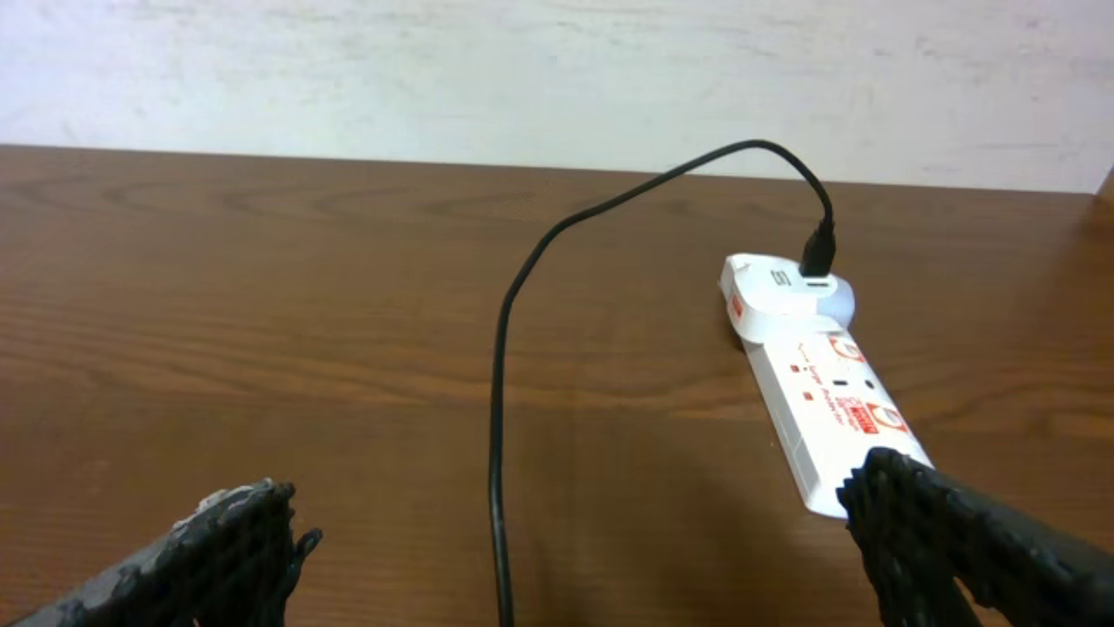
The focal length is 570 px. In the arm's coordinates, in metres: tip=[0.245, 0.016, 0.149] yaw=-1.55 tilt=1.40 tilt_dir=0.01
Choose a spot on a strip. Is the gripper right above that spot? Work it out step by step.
Strip: at (832, 404)
Spot straight below the gripper: below the image
Gap right in the image ≈ 0.148 m
Gap up in the image ≈ 0.151 m
Image right, in the arm's axes = (cos(yaw), sin(yaw)) = (cos(-1.55), sin(-1.55)) = (0.021, -1.000)
Image up, in the arm's axes = (-sin(yaw), cos(yaw)) = (1.000, 0.021)
Move = gap right × image right + gap up × image up = 0.148 × (0.021, -1.000) + 0.151 × (1.000, 0.021) = (0.154, -0.145) m
Target = tip + move = (0.245, 0.016) + (0.154, -0.145) = (0.399, -0.129) m
Length of the move = √(0.154² + (-0.145)²) = 0.212 m
Lined up (within 0.02 m)? 0.212 ≥ 0.02, so no
